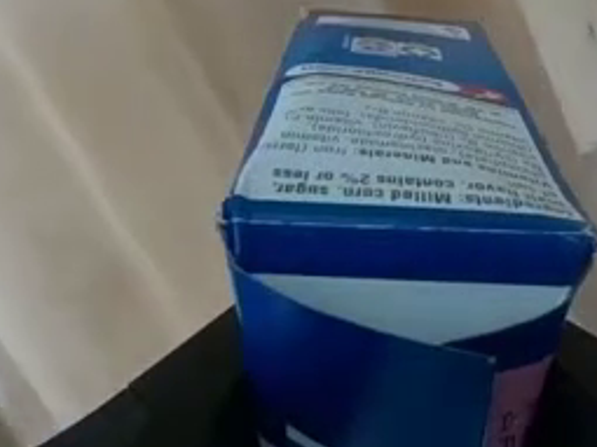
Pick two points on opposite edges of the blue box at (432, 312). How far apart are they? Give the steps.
Actual size: about 3.3 cm
Opposite edges: (239, 312), (565, 312)
Apparent size = 565 - 239 = 326 px
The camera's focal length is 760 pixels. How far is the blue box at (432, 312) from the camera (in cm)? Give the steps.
Distance from the camera = focal length * actual size / apparent size = 760 * 3.3 / 326 = 7.7 cm
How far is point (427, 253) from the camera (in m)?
0.07
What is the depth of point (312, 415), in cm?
8.0
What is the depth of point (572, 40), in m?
0.27
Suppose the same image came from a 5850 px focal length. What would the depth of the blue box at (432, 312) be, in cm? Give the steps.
Distance from the camera = focal length * actual size / apparent size = 5850 * 3.3 / 326 = 59.2 cm
